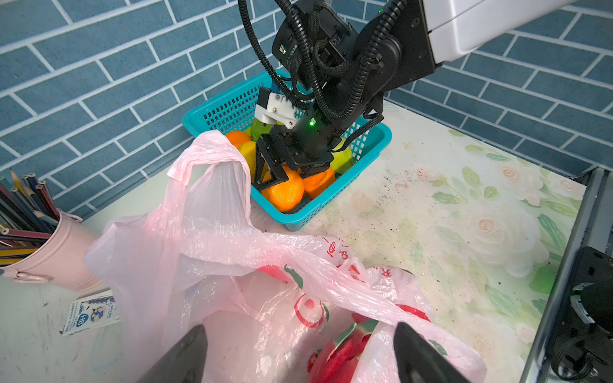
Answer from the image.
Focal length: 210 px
[request] What is the fingertip distance to the plastic bag at (205, 252)? In millimeters, please.
[reply] 149 millimetres
[request] What is the fingertip distance to the red fruit at (345, 351)? In millimeters, please.
[reply] 183 millimetres
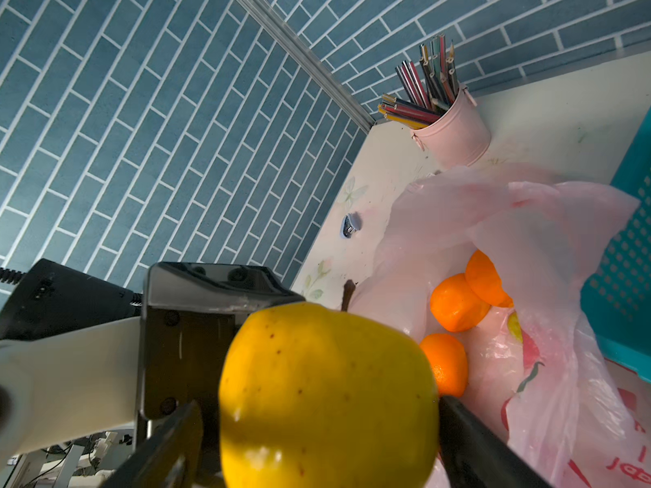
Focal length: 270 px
[request] What is the fingertip distance to the yellow fruit? In millimeters, please.
[reply] 23 millimetres
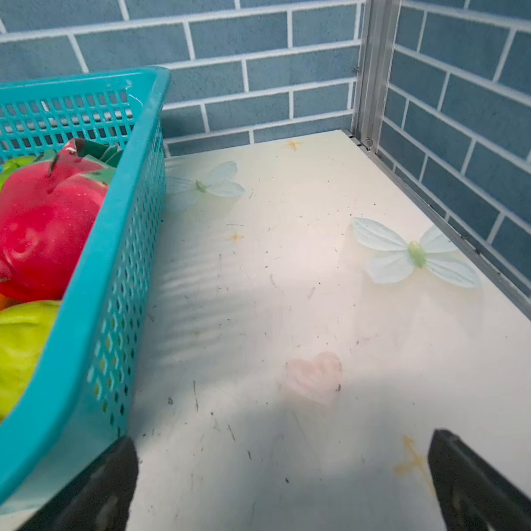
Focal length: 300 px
[request] What is the fingertip distance to the fruit at (31, 239)? In millimeters, please.
[reply] 162 millimetres
